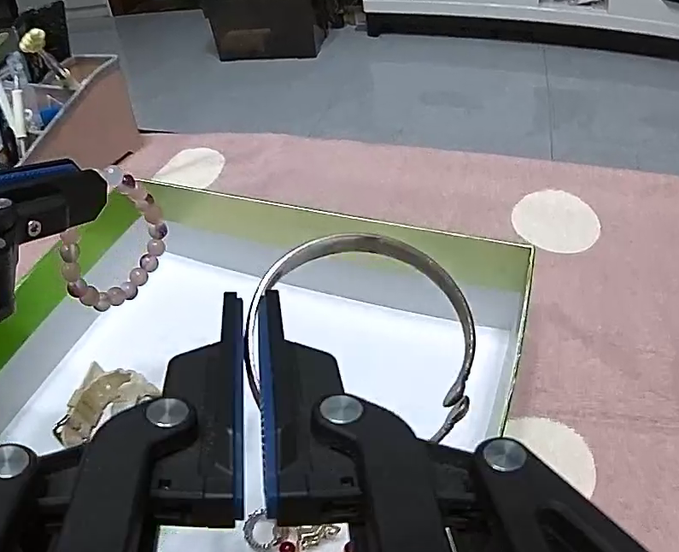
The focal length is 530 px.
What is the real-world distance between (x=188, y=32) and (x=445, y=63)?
113.7cm

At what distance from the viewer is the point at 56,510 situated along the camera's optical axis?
0.066 m

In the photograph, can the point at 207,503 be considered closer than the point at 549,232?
Yes

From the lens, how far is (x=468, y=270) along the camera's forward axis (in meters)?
0.293

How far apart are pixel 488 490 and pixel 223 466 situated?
4.1 centimetres

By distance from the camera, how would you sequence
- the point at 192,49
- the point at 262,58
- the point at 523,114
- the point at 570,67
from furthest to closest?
the point at 192,49
the point at 262,58
the point at 570,67
the point at 523,114

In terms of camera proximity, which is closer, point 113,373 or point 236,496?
point 236,496

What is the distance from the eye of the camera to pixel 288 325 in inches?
13.44

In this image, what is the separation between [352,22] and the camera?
5.876 feet

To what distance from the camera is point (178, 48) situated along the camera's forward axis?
6.146 ft

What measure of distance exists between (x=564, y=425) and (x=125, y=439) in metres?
0.262

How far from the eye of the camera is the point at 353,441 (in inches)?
3.21

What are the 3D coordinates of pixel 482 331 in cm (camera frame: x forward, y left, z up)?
(32.1, -9.0, -3.6)

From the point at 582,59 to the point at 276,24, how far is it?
40.87 inches

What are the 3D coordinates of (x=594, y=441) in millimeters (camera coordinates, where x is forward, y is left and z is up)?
(263, -145, -98)

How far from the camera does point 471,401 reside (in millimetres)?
290

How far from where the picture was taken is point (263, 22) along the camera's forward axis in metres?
1.587
